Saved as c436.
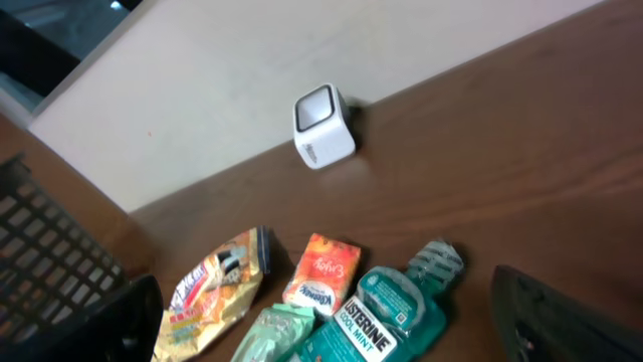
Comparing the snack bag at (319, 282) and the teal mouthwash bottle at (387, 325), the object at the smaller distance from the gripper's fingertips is the teal mouthwash bottle.
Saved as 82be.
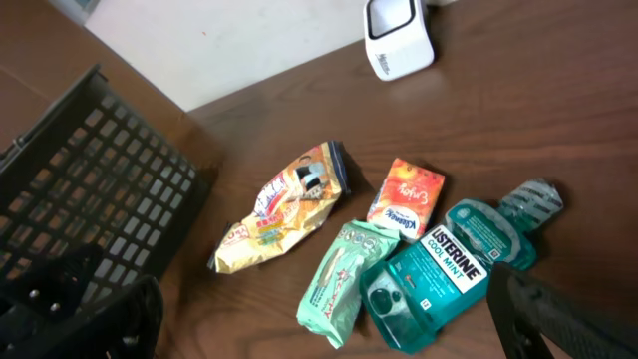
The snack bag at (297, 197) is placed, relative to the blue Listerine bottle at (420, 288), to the left in this shot.
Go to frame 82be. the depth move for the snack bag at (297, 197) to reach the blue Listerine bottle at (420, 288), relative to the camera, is closer
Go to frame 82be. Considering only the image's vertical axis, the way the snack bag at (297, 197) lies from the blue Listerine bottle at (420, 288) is up.
